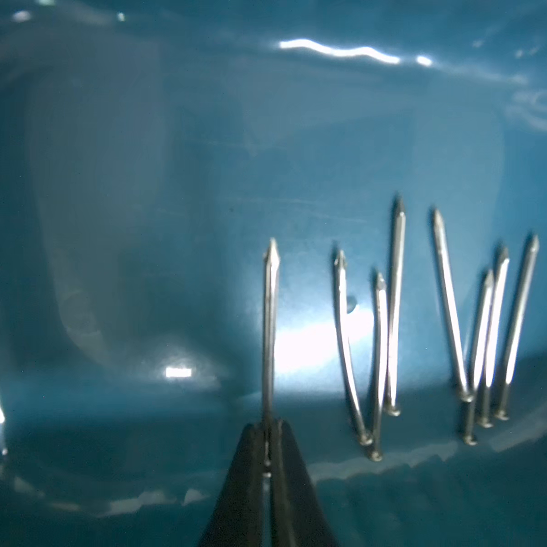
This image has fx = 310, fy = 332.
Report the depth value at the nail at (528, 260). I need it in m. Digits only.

0.105

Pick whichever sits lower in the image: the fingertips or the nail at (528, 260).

The fingertips.

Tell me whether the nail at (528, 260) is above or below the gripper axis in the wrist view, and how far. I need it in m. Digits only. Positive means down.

-0.042

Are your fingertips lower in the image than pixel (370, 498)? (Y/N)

N.

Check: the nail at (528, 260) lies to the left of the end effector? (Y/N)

N.

